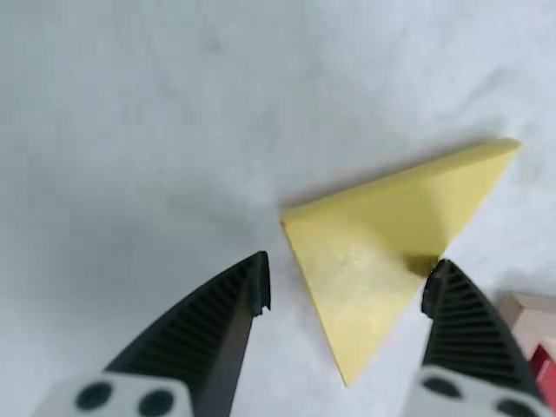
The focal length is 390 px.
Query: What distance is the point at (121,210) from the camera at?
Result: The camera is 13.6 cm from the point at (121,210).
Query: Estimate how far from the lens the flat yellow triangle at pixel (382,235) is.
Result: Its depth is about 13.0 cm.
Query: Is the point at (250,60) out past 6.4 cm from the camera? Yes or no?
Result: Yes.
Query: Which object lies further away from the lens, the point at (221,125) or the point at (288,361)?
Result: The point at (288,361) is the farther one.
Query: How far from the camera would you say the point at (92,169) is?
Result: I'd estimate 13.0 cm.
